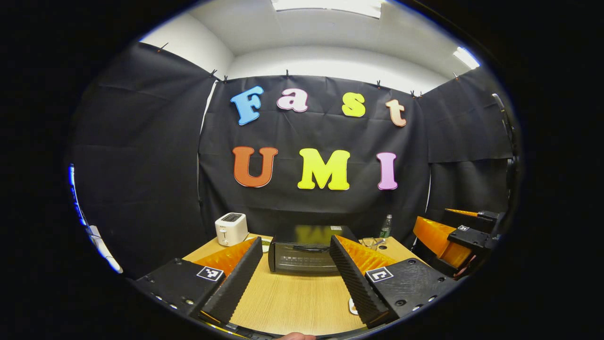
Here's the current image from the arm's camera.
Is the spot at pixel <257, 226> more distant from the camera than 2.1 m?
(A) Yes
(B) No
B
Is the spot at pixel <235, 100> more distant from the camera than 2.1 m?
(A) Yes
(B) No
B
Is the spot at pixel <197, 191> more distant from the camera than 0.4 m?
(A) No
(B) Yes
B
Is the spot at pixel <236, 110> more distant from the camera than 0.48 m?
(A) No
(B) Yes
B
